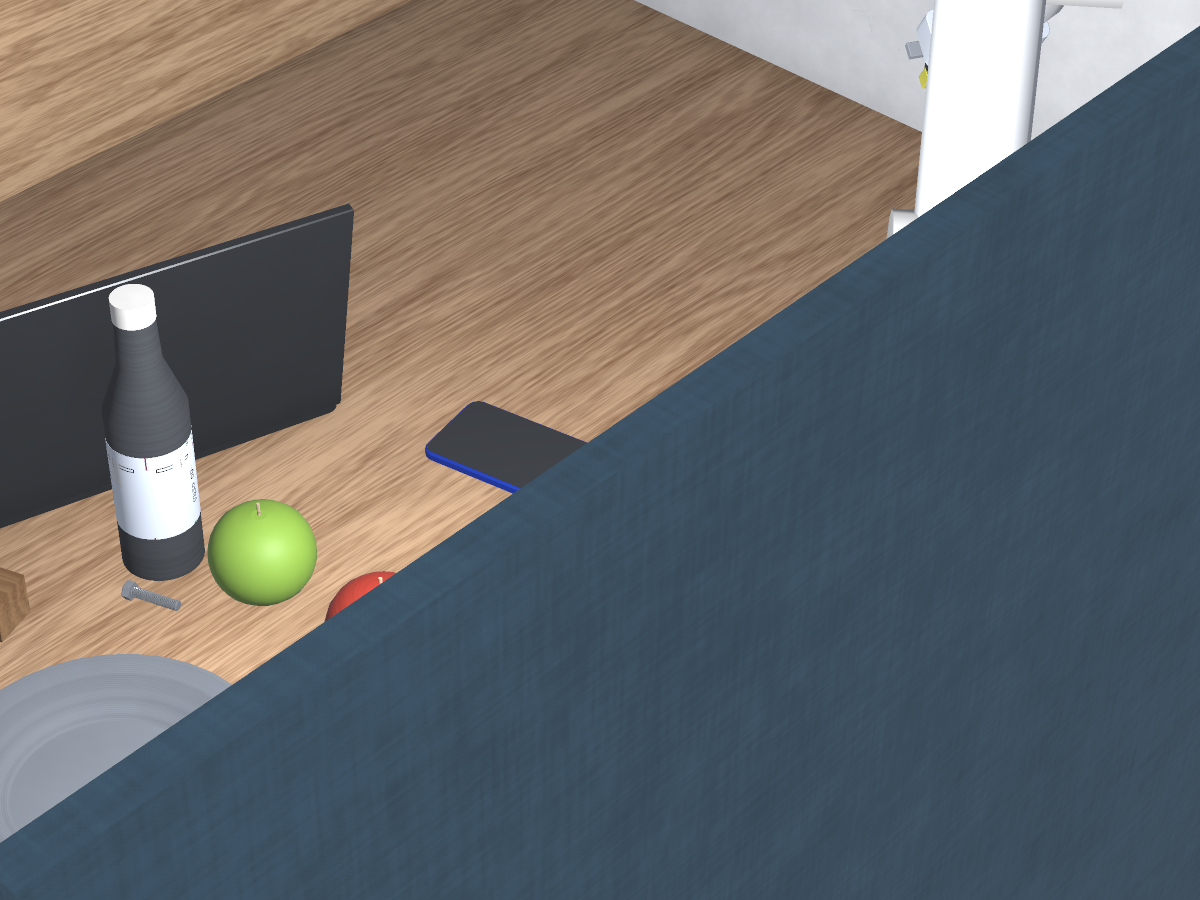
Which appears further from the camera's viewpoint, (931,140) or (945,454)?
(931,140)

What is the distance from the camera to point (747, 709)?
3.621ft

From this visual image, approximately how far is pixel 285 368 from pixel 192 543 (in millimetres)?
165

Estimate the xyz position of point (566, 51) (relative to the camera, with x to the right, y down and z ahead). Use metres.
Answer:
(-0.032, -0.386, 2.336)

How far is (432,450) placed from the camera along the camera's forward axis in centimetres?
185.0

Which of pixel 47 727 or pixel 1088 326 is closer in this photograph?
pixel 1088 326

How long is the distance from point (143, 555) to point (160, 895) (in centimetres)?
93.3

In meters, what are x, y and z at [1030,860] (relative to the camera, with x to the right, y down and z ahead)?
(0.272, 0.259, 1.523)

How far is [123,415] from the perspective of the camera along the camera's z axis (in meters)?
1.652

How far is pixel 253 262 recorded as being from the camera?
1717 mm

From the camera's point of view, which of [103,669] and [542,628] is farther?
[103,669]

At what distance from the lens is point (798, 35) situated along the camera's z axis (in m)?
2.286

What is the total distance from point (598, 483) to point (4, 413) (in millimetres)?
884

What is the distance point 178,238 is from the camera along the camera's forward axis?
6.815 ft

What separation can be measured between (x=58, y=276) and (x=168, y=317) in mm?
356

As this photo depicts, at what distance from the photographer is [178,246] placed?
6.785ft

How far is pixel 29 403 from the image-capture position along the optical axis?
1698 millimetres
